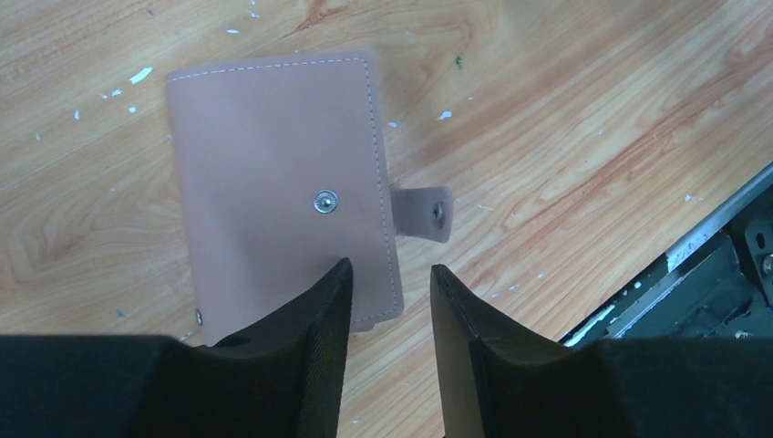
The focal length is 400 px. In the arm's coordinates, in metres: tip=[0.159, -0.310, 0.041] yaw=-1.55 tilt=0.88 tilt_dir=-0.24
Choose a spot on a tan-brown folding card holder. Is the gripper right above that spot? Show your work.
Tan-brown folding card holder: pixel (291, 204)
Where the gripper would land: (385, 268)
Error right in the picture ≈ -0.036 m
Error up in the picture ≈ 0.025 m
Picture right, in the arm's axes = (cos(yaw), sin(yaw)) = (cos(-1.55), sin(-1.55)) = (0.021, -1.000)
Picture up, in the arm's axes = (-sin(yaw), cos(yaw)) = (1.000, 0.021)
Move = error right × picture right + error up × picture up = -0.036 × (0.021, -1.000) + 0.025 × (1.000, 0.021) = (0.024, 0.037) m
New position = tip + move = (0.159, -0.310) + (0.024, 0.037) = (0.183, -0.273) m
Distance to move = √(0.024² + 0.037²) = 0.044 m
Lined up (within 0.02 m)? 0.044 ≥ 0.02, so no
